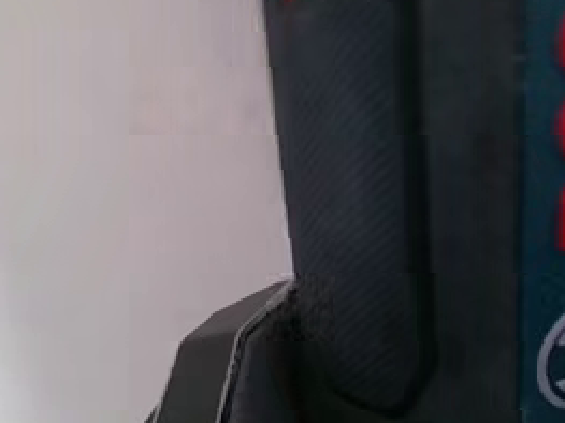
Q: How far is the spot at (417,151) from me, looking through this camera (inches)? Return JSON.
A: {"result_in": 2.6}
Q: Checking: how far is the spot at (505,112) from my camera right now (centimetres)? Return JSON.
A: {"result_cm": 6.2}
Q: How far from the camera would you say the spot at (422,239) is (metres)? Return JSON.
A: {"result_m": 0.068}
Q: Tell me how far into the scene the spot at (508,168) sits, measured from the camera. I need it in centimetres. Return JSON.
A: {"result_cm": 6.4}
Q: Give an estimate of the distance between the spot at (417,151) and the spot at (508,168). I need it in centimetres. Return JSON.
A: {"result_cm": 0.7}
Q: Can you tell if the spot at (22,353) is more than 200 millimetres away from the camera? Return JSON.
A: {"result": false}
